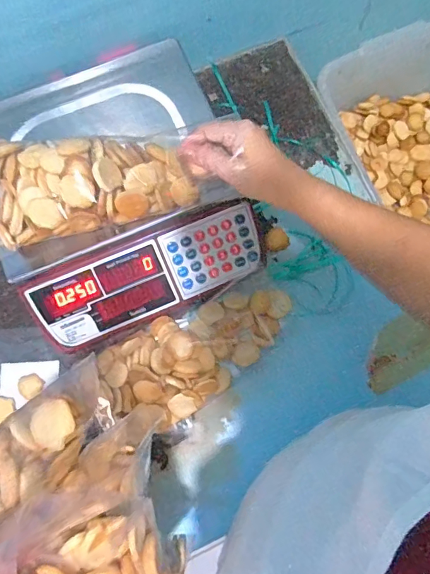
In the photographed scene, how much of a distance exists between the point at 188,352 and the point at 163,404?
6.9cm

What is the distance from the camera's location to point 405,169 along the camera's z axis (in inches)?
35.15

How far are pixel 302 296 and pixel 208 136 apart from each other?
25.3cm

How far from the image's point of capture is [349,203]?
1.389 ft

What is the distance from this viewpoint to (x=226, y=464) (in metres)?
0.573

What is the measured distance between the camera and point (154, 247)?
55.0 cm

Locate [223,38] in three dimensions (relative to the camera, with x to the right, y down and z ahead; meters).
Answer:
(0.016, -0.436, 0.781)

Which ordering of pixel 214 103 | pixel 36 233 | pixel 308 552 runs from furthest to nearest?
pixel 214 103 → pixel 36 233 → pixel 308 552

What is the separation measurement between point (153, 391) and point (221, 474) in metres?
0.134

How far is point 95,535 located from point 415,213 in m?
0.808

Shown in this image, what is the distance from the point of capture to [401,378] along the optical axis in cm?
57.5

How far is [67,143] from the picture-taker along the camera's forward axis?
47.5 cm

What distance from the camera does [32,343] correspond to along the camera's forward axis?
24.08 inches

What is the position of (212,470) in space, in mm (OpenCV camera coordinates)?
(-3, 229, 572)

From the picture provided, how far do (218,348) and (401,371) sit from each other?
0.235m

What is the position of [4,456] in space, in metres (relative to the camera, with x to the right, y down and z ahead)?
(-0.151, 0.122, 0.334)

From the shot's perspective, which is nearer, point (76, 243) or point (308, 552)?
point (308, 552)

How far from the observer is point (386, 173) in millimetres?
865

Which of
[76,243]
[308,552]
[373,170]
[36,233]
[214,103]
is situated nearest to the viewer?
[308,552]

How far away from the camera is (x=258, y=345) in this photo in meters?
0.586

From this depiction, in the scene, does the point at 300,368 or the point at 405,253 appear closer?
the point at 405,253

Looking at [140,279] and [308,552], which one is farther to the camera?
[140,279]

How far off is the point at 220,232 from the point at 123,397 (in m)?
0.232
